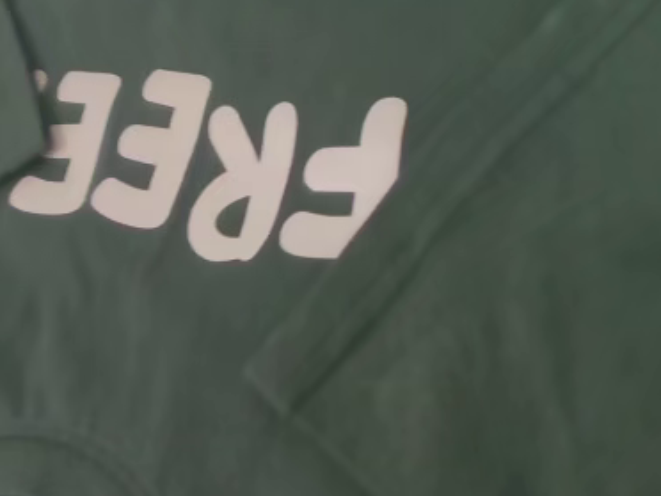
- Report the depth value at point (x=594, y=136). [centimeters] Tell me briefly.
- Point (x=594, y=136) is at a depth of 27.4 centimeters.
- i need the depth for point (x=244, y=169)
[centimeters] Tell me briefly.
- Point (x=244, y=169) is at a depth of 32.8 centimeters.
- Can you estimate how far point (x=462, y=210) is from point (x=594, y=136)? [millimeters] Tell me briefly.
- In the real scene, point (x=594, y=136) and point (x=462, y=210) are separated by 37 millimeters, point to point.
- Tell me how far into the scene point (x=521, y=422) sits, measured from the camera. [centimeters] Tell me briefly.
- From the viewpoint of this photo, point (x=521, y=422) is 25.6 centimeters away.
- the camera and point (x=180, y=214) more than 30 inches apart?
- no
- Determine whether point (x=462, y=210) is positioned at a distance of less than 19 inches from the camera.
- yes
